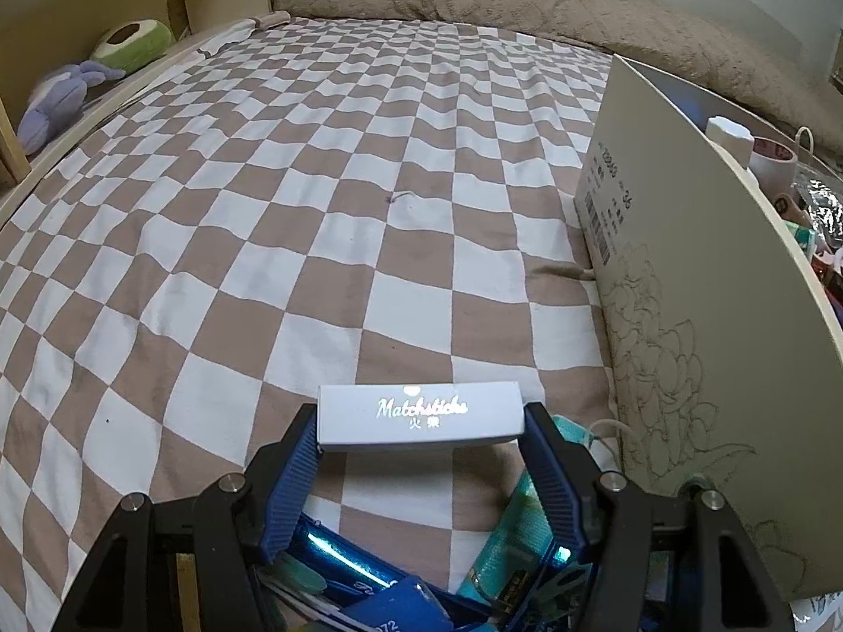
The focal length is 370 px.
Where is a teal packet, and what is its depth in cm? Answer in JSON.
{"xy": [512, 539], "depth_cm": 10.6}
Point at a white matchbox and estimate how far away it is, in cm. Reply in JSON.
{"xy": [363, 406], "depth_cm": 10.2}
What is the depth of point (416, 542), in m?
0.111
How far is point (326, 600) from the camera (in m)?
0.085
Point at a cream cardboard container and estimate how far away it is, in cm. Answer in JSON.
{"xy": [690, 278], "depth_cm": 10.4}
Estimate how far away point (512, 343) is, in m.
0.166
